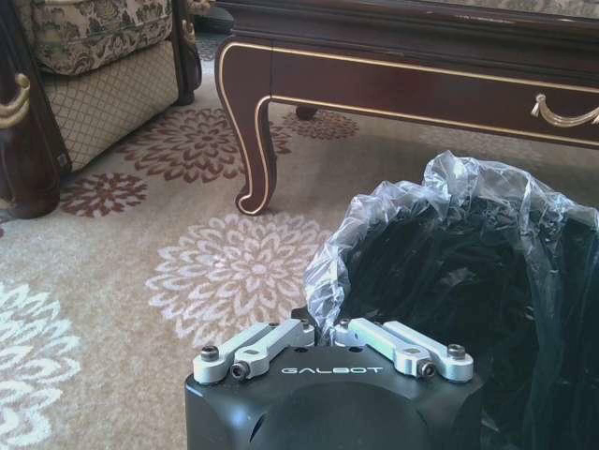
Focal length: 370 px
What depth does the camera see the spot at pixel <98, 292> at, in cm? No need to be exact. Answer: 73 cm
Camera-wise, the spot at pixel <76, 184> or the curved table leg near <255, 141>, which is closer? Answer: the curved table leg near <255, 141>
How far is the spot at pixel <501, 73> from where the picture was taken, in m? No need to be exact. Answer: 0.66 m
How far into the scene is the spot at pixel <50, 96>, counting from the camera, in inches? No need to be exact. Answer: 34 in
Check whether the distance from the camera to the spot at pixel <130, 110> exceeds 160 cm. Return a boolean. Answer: false
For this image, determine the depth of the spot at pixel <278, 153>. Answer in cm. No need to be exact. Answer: 126 cm
